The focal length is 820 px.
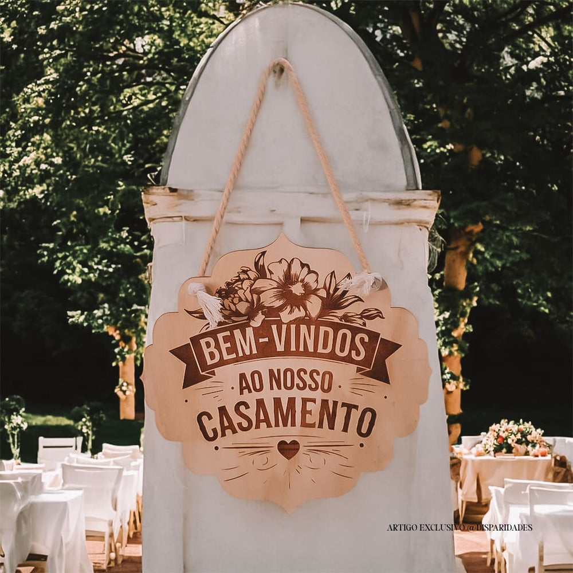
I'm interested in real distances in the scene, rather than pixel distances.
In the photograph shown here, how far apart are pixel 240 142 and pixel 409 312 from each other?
32.3 inches

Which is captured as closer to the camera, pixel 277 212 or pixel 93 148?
pixel 277 212

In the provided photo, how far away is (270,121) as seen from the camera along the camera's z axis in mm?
2875

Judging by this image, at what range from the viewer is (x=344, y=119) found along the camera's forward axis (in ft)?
9.43

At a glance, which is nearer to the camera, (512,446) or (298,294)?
(298,294)

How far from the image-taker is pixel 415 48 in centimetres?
1226

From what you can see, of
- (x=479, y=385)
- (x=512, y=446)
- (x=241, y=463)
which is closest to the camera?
(x=241, y=463)

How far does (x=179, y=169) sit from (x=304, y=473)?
3.71 feet

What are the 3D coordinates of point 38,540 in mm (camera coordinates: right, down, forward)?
(-2160, 2215, 7137)

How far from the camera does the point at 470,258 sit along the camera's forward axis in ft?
43.1

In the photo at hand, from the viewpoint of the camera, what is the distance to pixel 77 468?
874cm

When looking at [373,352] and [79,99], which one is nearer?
[373,352]

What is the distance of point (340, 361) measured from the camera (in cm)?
276

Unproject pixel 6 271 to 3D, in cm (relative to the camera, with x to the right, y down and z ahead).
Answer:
(-858, -47, 2511)

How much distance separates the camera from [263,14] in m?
2.92

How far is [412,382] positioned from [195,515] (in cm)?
86

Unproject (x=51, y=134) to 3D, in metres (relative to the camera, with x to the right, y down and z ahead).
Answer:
(-3.38, -2.18, 11.79)

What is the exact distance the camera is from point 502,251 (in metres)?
12.9

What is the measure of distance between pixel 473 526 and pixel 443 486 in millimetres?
8531

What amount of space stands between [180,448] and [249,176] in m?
0.97

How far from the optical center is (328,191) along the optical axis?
2828 millimetres

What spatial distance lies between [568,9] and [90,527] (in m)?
10.1

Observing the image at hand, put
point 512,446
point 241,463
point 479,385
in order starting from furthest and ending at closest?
point 479,385
point 512,446
point 241,463
